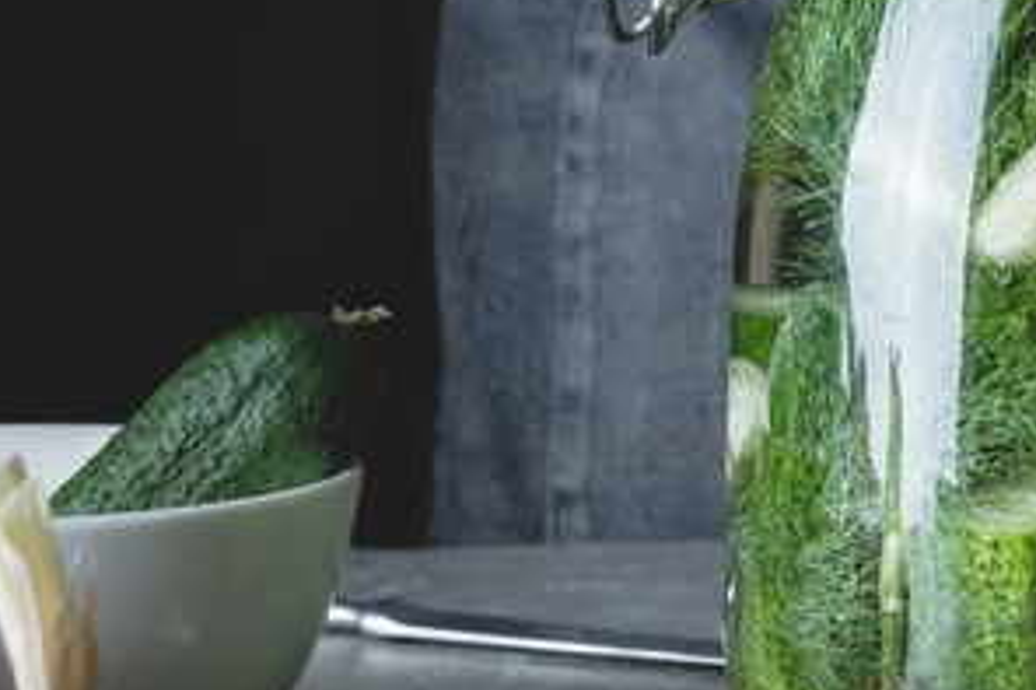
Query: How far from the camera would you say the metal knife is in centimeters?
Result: 100.4
